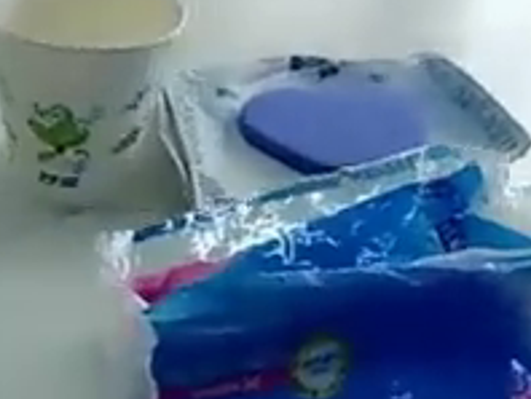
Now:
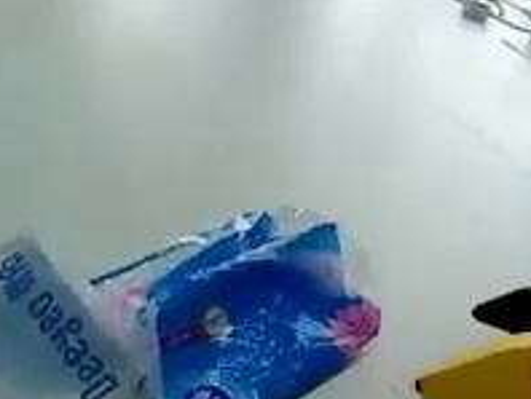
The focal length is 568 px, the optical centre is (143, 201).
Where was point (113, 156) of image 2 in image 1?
[427, 26]
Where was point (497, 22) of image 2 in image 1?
out of view
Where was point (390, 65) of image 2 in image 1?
out of view
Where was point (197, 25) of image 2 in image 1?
out of view
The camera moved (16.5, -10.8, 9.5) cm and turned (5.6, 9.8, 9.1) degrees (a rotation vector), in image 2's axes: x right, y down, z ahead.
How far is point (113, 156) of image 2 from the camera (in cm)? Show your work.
Match in image 1: (427, 26)
Lens distortion: too large to triangulate
Estimated depth ≈ 38.4 cm
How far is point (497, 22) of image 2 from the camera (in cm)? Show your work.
Match in image 1: out of view, so can't triangulate
Estimated depth ≈ 91.6 cm
